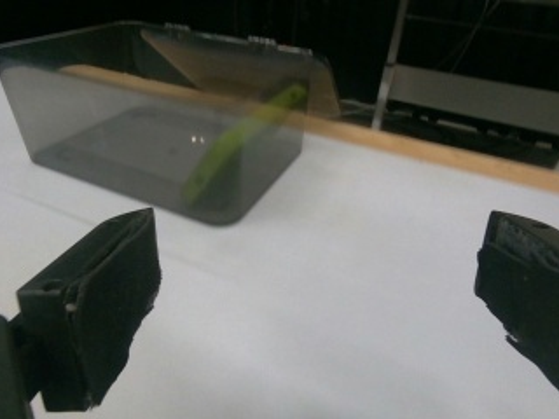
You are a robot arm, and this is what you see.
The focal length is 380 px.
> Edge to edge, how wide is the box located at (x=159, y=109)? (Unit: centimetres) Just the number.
25.5
